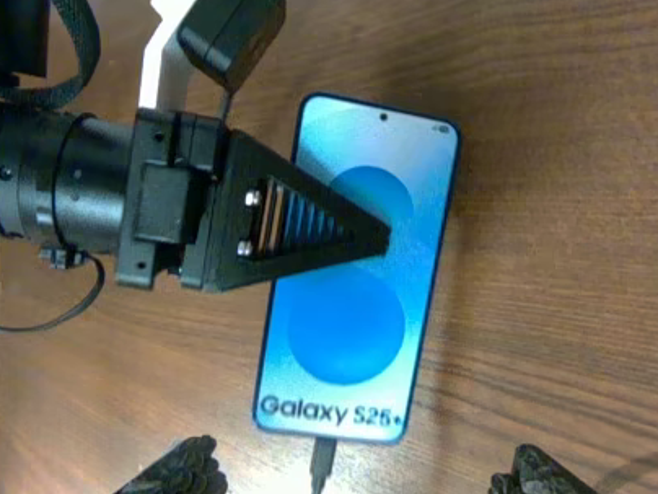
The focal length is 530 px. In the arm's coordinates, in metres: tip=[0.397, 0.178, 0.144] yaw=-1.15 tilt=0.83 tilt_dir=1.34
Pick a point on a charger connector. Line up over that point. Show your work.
Charger connector: pixel (321, 460)
Spot straight below the gripper: (620, 371)
Offset right in the image ≈ -0.125 m
Offset up in the image ≈ -0.051 m
Image right, in the arm's axes = (cos(yaw), sin(yaw)) = (cos(-1.15), sin(-1.15)) = (0.408, -0.913)
Image up, in the arm's axes = (-sin(yaw), cos(yaw)) = (0.913, 0.408)
Move = offset right · image right + offset up · image up = -0.125 · (0.408, -0.913) + (-0.051) · (0.913, 0.408) = (-0.098, 0.093) m
Goal = tip + move = (0.397, 0.178) + (-0.098, 0.093) = (0.299, 0.271) m
Distance to move = √((-0.098)² + 0.093²) = 0.135 m
Lined up to begin with (within 0.02 m)? 0.135 ≥ 0.02, so no
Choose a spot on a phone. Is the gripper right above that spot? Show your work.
Phone: pixel (357, 284)
Spot straight below the gripper: (620, 371)
Offset right in the image ≈ -0.098 m
Offset up in the image ≈ 0.035 m
Image right, in the arm's axes = (cos(yaw), sin(yaw)) = (cos(-1.15), sin(-1.15)) = (0.408, -0.913)
Image up, in the arm's axes = (-sin(yaw), cos(yaw)) = (0.913, 0.408)
Move = offset right · image right + offset up · image up = -0.098 · (0.408, -0.913) + 0.035 · (0.913, 0.408) = (-0.008, 0.104) m
Goal = tip + move = (0.397, 0.178) + (-0.008, 0.104) = (0.389, 0.282) m
Distance to move = √((-0.008)² + 0.104²) = 0.104 m
Lined up (within 0.02 m)? 0.104 ≥ 0.02, so no
